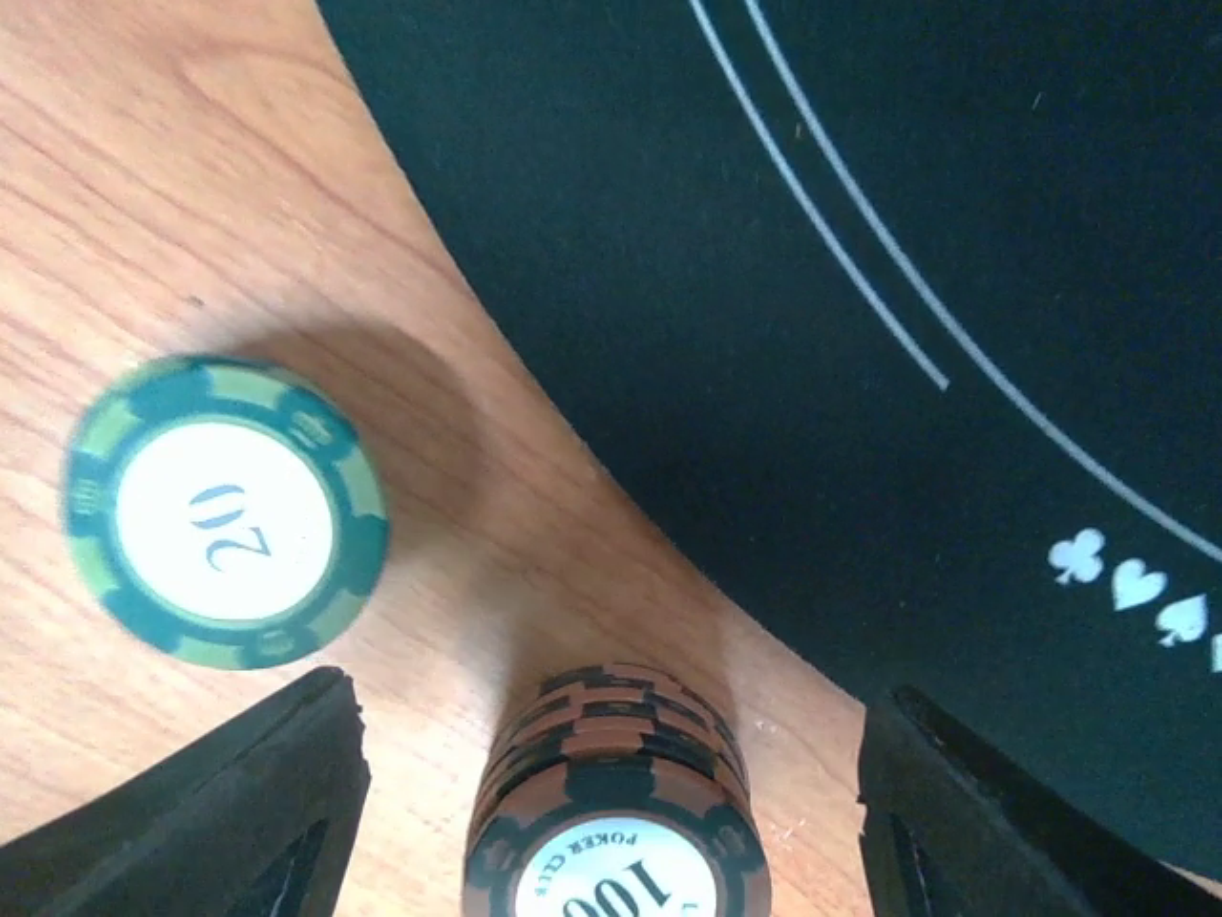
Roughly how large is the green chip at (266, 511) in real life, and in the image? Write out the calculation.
Physical size ≈ 4.0 cm
Edges: (65, 511), (384, 511)
Size in pixels = 384 - 65 = 319 px
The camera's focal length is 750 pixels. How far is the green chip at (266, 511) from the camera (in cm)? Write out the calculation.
Depth = focal length · physical size / size in pixels = 750 · 4.0 / 319 = 9.4 cm
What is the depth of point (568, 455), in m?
0.12
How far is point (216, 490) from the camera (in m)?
0.09
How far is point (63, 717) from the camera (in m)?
0.12
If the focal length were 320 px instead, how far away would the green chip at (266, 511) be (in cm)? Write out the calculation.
Depth = focal length · physical size / size in pixels = 320 · 4.0 / 319 = 4.0 cm
